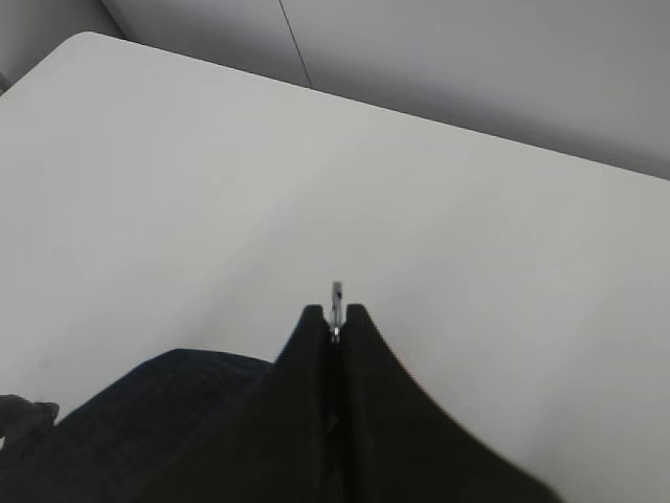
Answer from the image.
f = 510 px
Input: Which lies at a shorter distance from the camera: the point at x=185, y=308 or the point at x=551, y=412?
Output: the point at x=551, y=412
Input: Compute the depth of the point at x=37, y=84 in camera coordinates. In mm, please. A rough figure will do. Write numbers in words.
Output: six hundred thirty-two millimetres
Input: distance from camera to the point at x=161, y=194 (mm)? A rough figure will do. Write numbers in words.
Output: four hundred sixty-three millimetres
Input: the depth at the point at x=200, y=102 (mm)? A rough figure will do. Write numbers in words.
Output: five hundred twenty-six millimetres
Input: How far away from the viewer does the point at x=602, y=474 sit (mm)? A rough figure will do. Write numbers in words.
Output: two hundred sixty-one millimetres
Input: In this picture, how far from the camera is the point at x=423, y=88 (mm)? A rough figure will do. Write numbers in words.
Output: four hundred fifty-three millimetres
